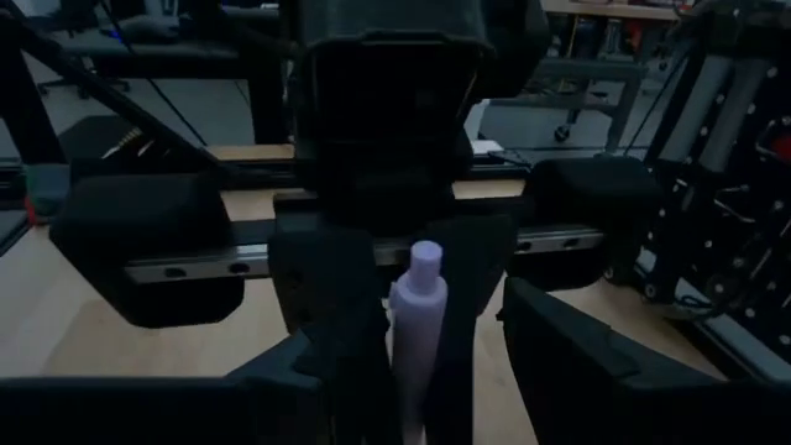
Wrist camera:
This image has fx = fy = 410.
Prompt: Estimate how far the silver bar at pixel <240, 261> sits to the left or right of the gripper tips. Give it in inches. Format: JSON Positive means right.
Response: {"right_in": -2.4}

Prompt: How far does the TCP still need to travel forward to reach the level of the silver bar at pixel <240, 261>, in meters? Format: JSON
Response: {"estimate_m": 0.020}

